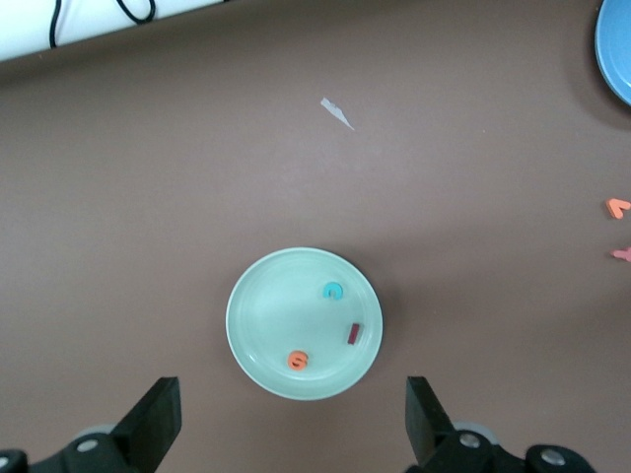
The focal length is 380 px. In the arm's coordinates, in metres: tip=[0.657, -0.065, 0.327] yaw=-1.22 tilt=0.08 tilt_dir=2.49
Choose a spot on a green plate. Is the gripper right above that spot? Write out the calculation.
Green plate: pixel (288, 307)
Where the gripper would land: (327, 257)
Error right in the picture ~ -0.053 m
Error up in the picture ~ -0.069 m
Picture right, in the arm's axes = (cos(yaw), sin(yaw)) = (cos(-1.22), sin(-1.22)) = (0.344, -0.939)
Picture up, in the arm's axes = (-sin(yaw), cos(yaw)) = (0.939, 0.344)
Move = error right * picture right + error up * picture up = -0.053 * (0.344, -0.939) + (-0.069) * (0.939, 0.344) = (-0.083, 0.026) m
Goal = tip + move = (0.657, -0.065) + (-0.083, 0.026) = (0.574, -0.039) m
Length of the move = sqrt((-0.083)**2 + 0.026**2) = 0.087 m
Lined up (within 0.02 m)? 0.087 >= 0.02, so no
